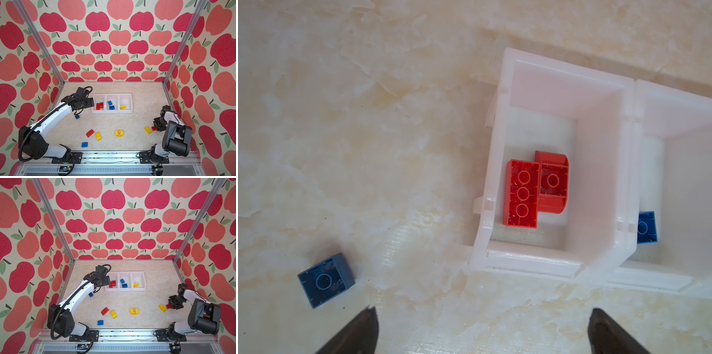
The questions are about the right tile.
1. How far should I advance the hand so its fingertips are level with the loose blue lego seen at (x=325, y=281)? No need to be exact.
9 centimeters.
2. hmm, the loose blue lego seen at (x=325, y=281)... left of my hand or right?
Left.
